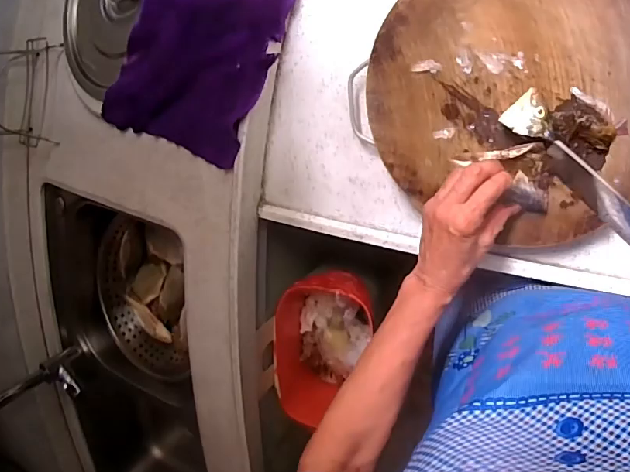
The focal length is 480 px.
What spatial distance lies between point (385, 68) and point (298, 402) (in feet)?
1.899

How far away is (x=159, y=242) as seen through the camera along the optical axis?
873 mm

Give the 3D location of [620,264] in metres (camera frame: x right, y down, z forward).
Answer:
(0.332, 0.036, 0.446)

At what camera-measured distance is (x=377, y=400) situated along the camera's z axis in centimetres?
40.0

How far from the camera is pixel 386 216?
547 mm

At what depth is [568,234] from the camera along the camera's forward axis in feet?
1.408

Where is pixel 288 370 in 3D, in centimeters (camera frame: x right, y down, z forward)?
(-5.6, 22.2, 78.9)

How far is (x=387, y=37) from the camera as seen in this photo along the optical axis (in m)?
0.466

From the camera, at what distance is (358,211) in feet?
1.852

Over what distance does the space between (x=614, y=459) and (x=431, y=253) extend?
0.838ft

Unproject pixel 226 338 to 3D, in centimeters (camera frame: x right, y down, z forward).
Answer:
(-12.9, 13.6, 63.8)

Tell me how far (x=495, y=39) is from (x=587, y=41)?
0.093 metres

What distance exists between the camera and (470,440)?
25.2 centimetres

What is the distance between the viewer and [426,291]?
1.400 feet

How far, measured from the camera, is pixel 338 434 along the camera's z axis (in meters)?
0.389
